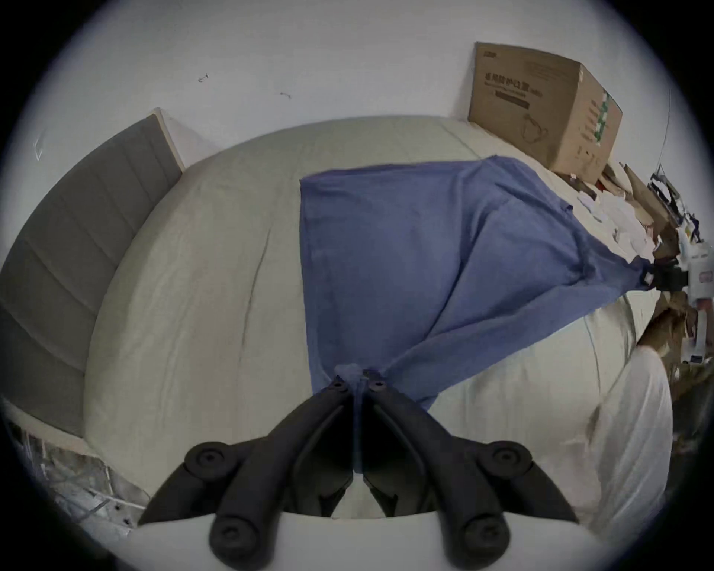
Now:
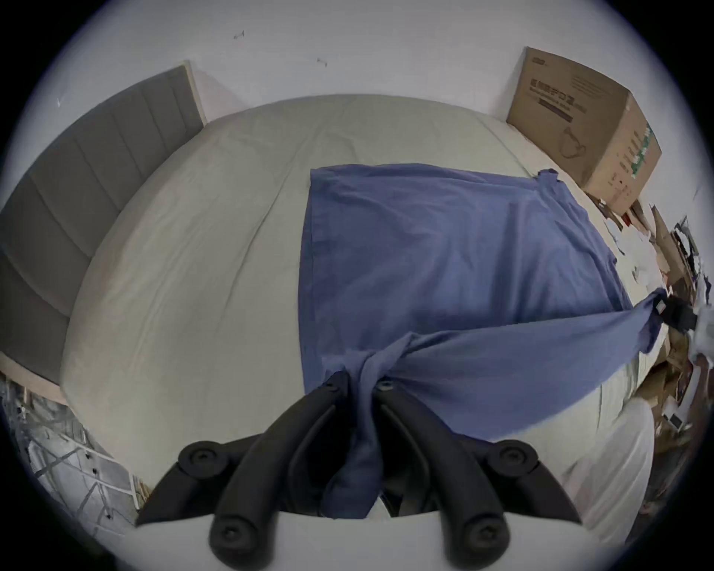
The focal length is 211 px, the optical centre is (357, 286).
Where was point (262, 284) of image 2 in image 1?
[270, 317]
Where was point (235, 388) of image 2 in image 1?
[262, 409]
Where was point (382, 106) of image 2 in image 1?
[347, 129]
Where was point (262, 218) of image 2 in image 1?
[258, 260]
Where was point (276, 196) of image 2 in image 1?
[267, 238]
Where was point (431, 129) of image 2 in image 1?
[396, 144]
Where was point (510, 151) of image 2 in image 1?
[474, 149]
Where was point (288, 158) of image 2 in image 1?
[270, 198]
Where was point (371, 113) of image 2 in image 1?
[339, 139]
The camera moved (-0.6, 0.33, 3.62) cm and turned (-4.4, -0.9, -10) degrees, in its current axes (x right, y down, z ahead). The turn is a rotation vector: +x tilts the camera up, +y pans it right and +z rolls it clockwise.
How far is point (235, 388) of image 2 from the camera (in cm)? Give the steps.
Match in image 1: (262, 409)
Lens distortion: too large to triangulate
Estimated depth ≈ 14.5 cm
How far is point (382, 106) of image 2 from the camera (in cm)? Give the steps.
Match in image 1: (347, 129)
Lens distortion: too large to triangulate
Estimated depth ≈ 53.4 cm
